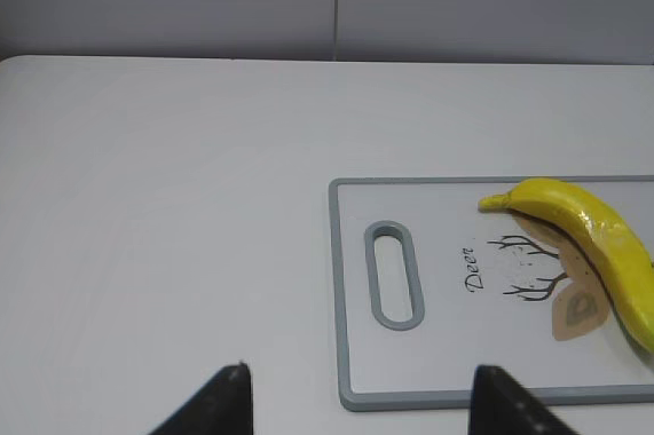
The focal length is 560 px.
end effector tip to the grey-rimmed board near <414, 365> distance (cm):
28
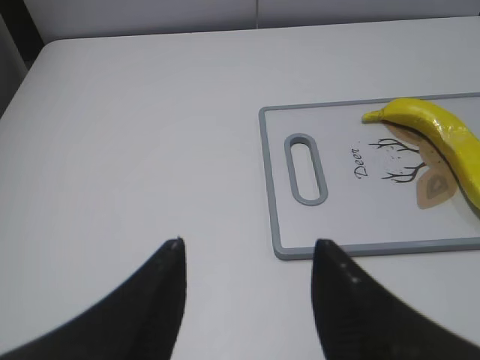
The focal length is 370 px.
end effector tip to the grey handle near <294, 139> distance (cm):
37
